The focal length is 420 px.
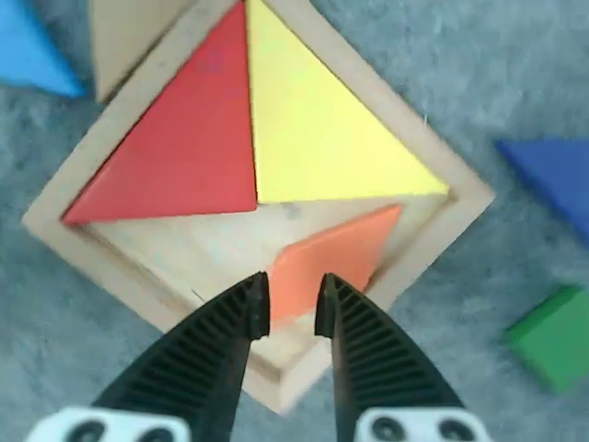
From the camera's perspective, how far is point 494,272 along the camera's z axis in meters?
0.174

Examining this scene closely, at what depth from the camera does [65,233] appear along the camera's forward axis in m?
0.158

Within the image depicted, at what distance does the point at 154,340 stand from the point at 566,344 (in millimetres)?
170

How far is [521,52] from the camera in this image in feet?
0.521

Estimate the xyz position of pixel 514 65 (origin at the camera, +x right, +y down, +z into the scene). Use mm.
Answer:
(85, -57, 160)

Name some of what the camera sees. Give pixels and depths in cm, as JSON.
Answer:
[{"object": "yellow triangle", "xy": [317, 128], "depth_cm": 15.2}]

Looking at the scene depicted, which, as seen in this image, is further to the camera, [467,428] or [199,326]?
[199,326]

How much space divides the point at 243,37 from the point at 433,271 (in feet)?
0.383

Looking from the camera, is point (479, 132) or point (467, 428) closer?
point (467, 428)

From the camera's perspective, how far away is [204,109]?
148 mm

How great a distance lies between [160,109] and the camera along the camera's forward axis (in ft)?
0.485

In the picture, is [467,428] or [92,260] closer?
[467,428]

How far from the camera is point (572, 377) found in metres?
0.175

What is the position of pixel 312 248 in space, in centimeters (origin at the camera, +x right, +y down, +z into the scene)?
(0.9, 1.2, 16.3)

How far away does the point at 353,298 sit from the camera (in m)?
0.116

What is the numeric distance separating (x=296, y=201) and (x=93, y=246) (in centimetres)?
7.9

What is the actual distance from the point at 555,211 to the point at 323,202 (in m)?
0.092

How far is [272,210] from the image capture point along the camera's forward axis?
0.163 m
